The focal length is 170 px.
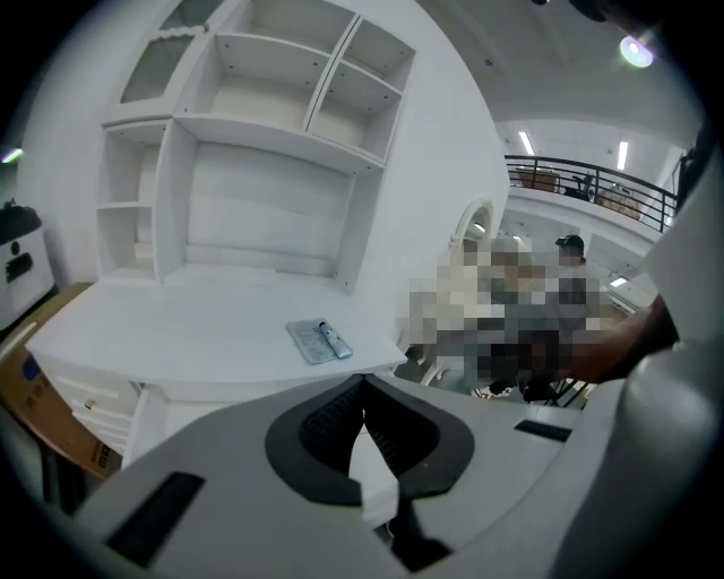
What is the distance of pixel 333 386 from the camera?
0.292 feet

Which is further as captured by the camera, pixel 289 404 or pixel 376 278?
pixel 376 278

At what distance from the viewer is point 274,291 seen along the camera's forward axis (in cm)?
55.4

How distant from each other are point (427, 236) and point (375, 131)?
0.73 m

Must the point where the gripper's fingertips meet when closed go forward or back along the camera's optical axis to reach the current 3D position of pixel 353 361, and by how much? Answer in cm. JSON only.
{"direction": "forward", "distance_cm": 25.7}

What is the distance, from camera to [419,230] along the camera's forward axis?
1042 millimetres

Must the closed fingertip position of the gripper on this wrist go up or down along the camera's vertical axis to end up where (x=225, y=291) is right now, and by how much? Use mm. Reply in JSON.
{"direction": "up", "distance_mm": 52}

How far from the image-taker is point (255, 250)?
67.0 centimetres

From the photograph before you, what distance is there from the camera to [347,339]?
1.417ft

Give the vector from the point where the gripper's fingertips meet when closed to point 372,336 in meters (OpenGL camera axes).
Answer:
(0.025, -0.077, -0.368)

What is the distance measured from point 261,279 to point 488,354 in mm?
689

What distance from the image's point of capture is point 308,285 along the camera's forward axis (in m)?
0.68

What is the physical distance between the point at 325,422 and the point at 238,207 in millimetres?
807

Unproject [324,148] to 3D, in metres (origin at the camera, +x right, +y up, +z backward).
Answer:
(-0.121, 0.468, -0.461)

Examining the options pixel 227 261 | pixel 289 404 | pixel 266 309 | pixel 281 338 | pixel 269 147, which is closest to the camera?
pixel 289 404

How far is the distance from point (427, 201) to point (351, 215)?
0.56 metres

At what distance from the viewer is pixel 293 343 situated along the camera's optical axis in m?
0.36

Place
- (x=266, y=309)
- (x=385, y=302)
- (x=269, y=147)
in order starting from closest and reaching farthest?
(x=266, y=309) → (x=269, y=147) → (x=385, y=302)

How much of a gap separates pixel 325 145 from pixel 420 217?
0.75m

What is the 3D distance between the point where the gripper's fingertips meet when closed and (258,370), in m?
0.27

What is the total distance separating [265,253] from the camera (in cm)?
68.3

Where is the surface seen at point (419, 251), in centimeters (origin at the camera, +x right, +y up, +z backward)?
(39.8, 26.9, -112.3)

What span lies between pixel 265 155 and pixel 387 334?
4.454 feet

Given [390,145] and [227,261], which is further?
[227,261]

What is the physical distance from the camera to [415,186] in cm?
88.7

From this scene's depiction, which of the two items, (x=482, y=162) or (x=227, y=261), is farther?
(x=482, y=162)

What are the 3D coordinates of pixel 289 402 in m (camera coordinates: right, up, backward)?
(-0.032, -0.050, -0.065)
